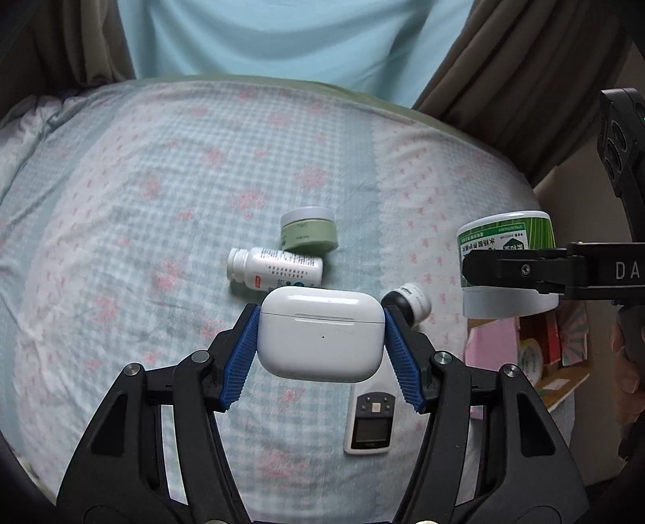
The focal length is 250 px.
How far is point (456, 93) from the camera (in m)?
0.552
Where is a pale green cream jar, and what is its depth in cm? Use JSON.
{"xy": [309, 235], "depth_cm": 27.4}
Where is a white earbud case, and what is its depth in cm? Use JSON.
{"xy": [321, 333], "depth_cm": 10.0}
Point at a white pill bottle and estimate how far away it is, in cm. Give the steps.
Position in the image: (274, 269)
Edges: (226, 266), (322, 277)
Size in the image = √((322 - 226)² + (277 - 266)²) = 97 px
Physical size ≈ 10.7 cm
Depth = focal length · physical size / size in the image = 250 · 10.7 / 97 = 27.6 cm
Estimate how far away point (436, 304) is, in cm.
32.9
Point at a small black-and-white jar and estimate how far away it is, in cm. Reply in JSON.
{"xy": [409, 304], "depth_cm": 27.0}
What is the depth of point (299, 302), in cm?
10.4
